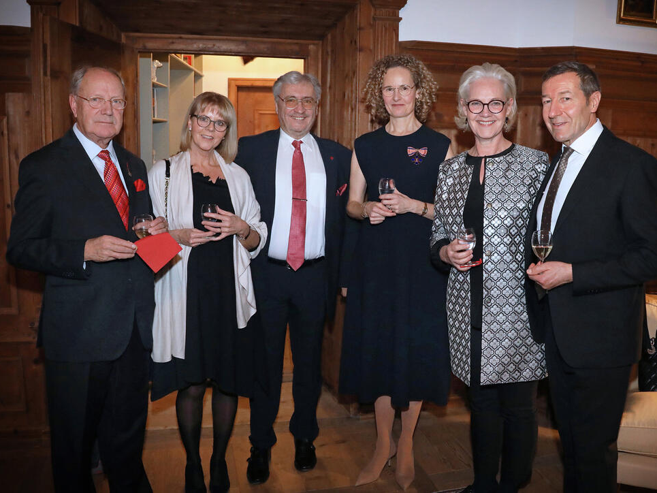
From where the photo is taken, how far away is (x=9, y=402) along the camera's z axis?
3.47m

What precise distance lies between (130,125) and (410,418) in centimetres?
285

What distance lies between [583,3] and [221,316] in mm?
3141

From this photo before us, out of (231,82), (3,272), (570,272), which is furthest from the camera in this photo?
(231,82)

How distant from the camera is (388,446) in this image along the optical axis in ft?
9.72

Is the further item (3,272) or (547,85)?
(3,272)

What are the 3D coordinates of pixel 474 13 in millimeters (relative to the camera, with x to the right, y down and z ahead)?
(993, -1577, 3795)

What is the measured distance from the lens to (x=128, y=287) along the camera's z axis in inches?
84.8

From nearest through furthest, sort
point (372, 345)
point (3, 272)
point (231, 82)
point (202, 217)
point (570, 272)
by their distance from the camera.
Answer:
point (570, 272) → point (202, 217) → point (372, 345) → point (3, 272) → point (231, 82)

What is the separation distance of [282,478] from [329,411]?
92cm

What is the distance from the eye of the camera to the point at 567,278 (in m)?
1.94

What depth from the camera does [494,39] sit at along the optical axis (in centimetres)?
383

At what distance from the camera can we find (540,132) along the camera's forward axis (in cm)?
383

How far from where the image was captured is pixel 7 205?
3.38 meters

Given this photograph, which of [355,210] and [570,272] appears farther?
[355,210]

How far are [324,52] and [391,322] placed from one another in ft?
7.55

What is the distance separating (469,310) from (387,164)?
33.2 inches

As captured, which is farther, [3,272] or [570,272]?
[3,272]

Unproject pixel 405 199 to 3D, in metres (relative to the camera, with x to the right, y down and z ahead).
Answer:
(0.35, -0.21, 2.53)

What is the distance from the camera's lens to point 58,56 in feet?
10.2

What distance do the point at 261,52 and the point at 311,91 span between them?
4.69 ft

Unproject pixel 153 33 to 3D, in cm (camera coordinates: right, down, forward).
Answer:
(-125, -153, 402)

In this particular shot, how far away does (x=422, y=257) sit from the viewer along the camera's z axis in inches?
106
